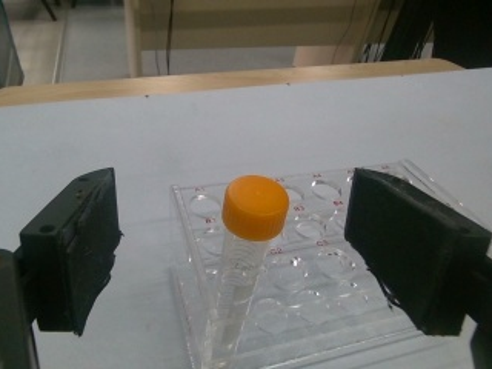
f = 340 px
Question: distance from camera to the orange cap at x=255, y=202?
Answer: It's 10.6 centimetres away.

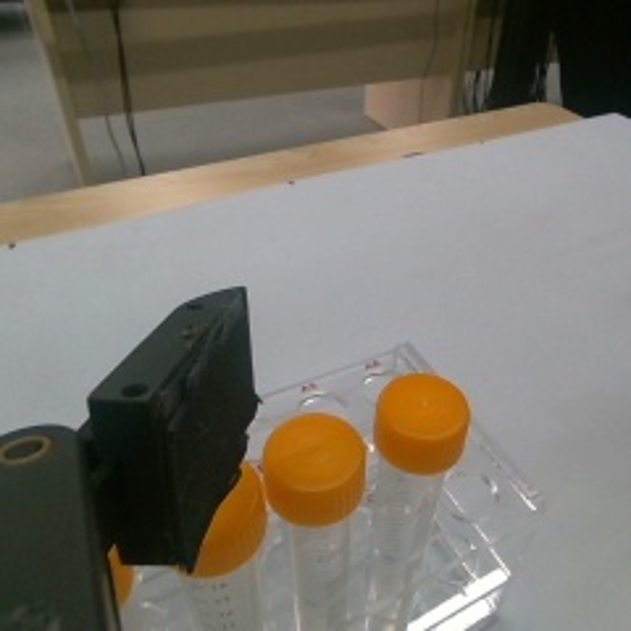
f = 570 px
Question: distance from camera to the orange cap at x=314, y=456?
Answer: It's 11.3 centimetres away.

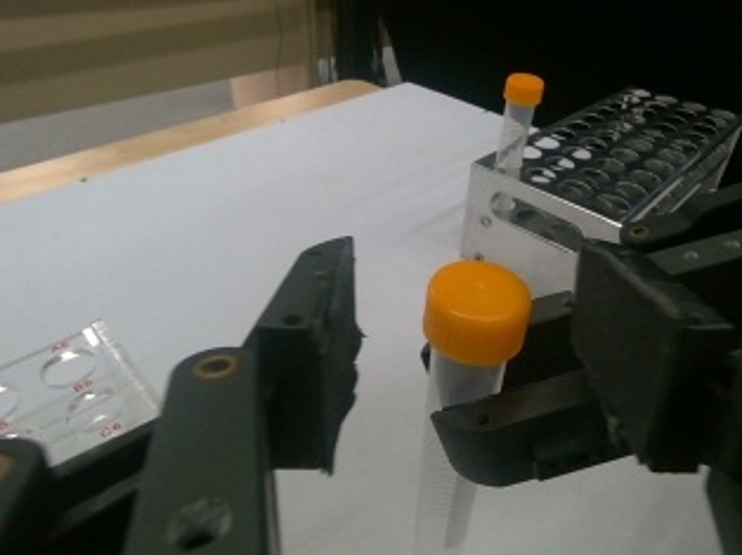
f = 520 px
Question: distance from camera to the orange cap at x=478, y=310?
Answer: It's 9.8 centimetres away.

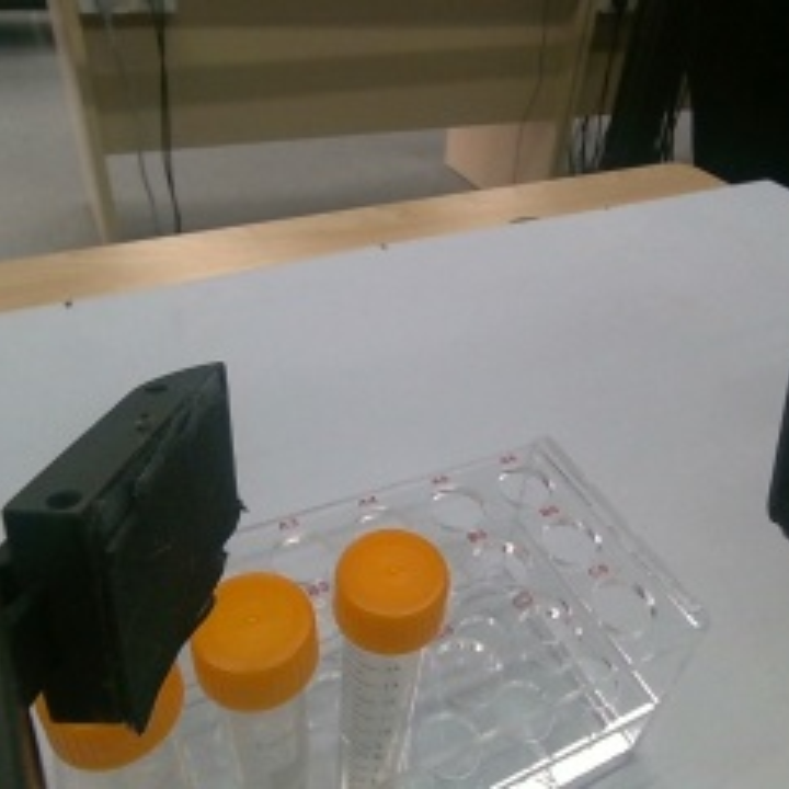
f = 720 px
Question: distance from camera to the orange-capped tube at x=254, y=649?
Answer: It's 11.7 centimetres away.

